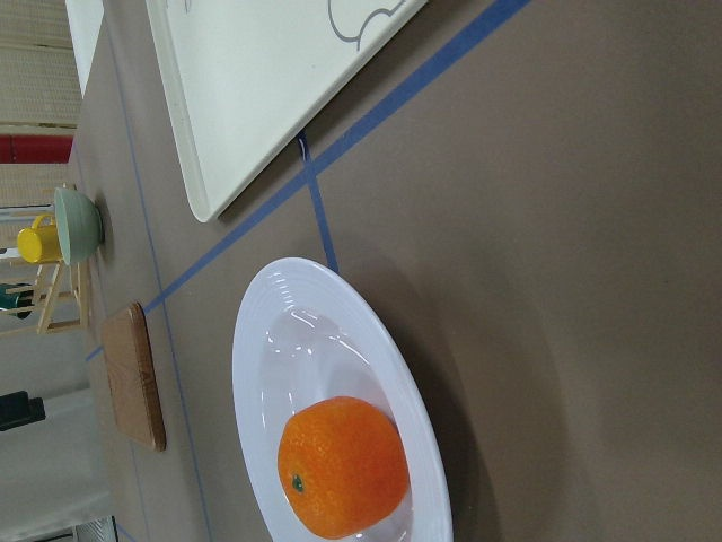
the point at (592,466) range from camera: 19.9 cm
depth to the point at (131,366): 78.7 cm
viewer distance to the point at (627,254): 17.7 cm
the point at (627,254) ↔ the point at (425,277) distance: 10.1 cm
